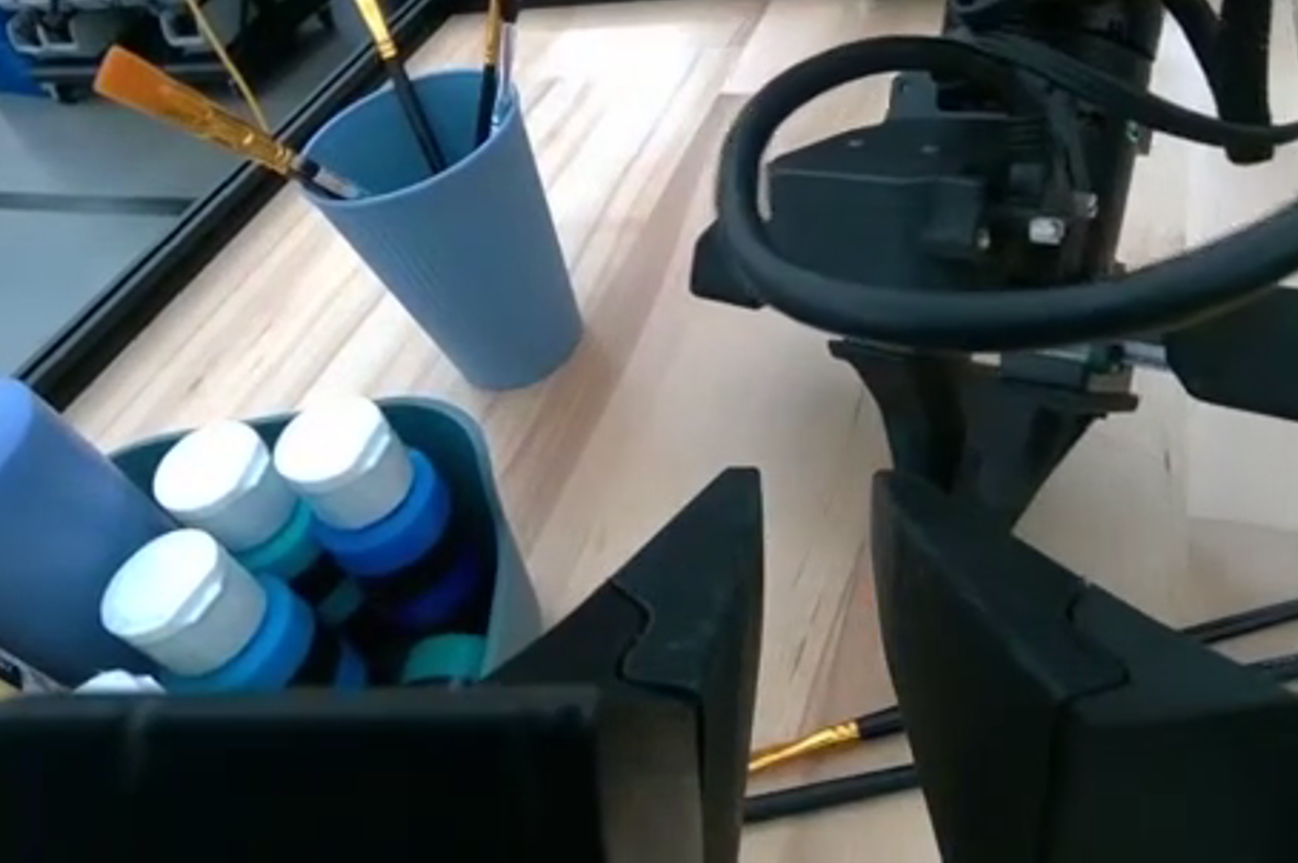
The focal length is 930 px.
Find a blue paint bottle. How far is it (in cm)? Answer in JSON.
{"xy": [370, 481], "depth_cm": 22.2}
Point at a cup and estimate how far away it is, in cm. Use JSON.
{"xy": [453, 232], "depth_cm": 31.3}
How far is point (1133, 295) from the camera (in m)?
0.109
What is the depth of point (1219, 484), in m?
0.279
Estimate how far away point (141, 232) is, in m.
2.367
